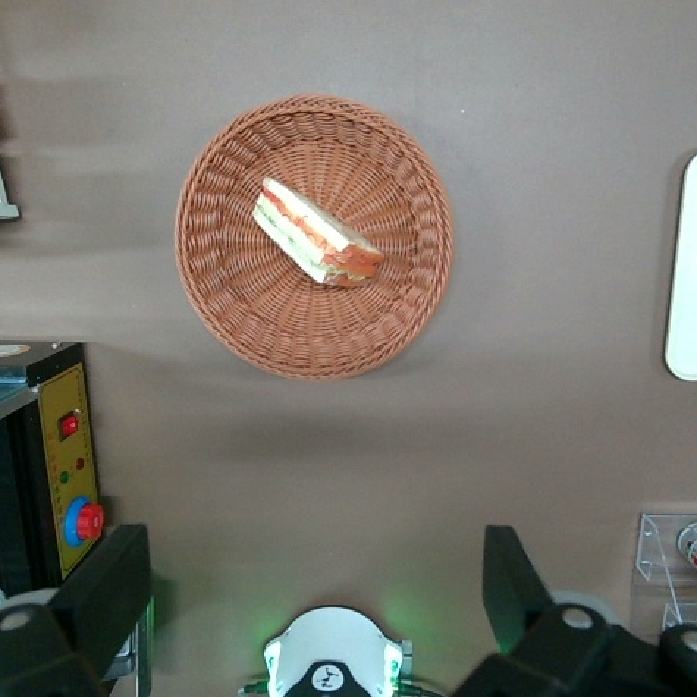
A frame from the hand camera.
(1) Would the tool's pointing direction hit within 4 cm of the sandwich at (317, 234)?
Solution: No
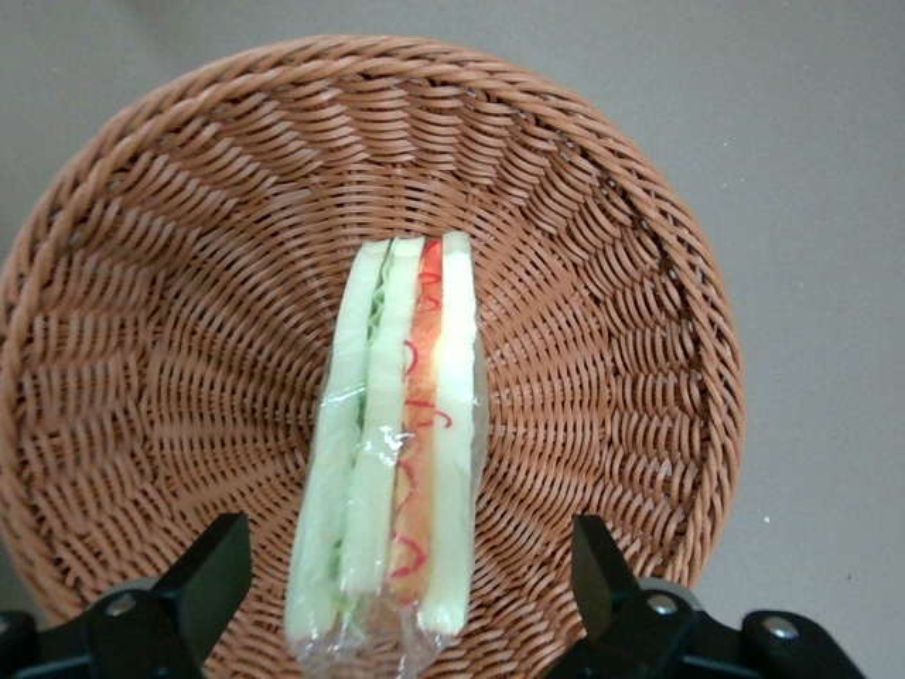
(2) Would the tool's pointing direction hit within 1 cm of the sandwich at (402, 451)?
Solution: No
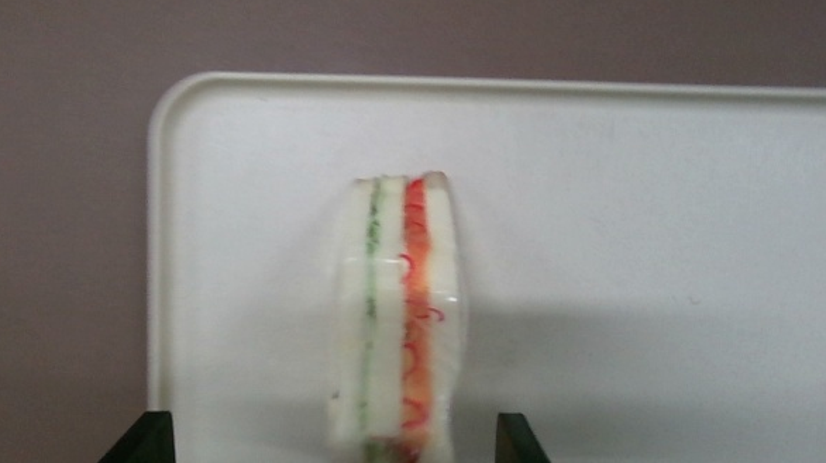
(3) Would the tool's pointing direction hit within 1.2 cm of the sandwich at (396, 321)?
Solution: No
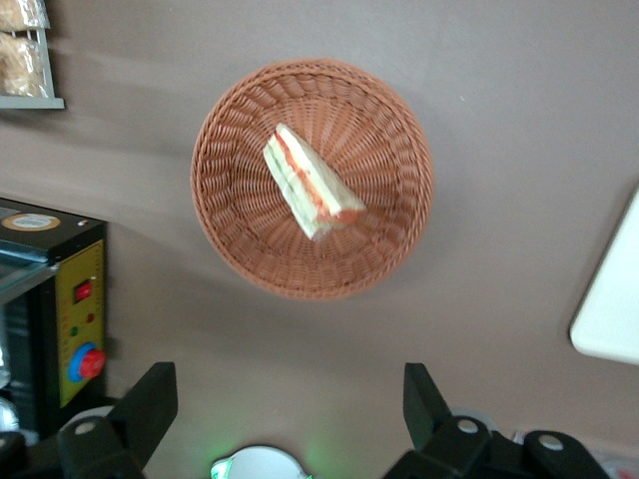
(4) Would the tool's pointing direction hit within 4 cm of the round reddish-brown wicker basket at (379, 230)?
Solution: No
